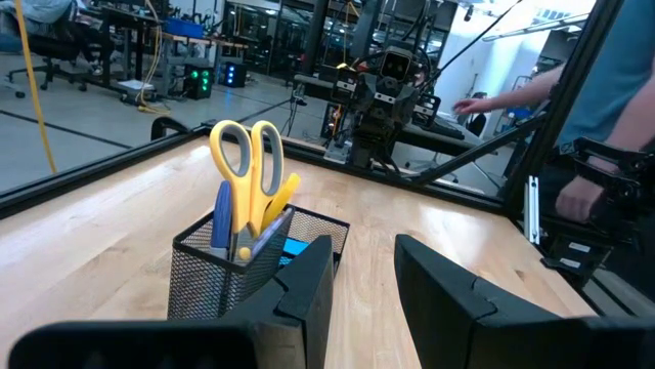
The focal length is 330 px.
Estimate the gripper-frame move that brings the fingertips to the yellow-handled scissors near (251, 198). Left by 7.5 cm, down by 4.6 cm and forward by 15.6 cm.
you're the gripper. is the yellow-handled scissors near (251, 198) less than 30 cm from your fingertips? Yes.
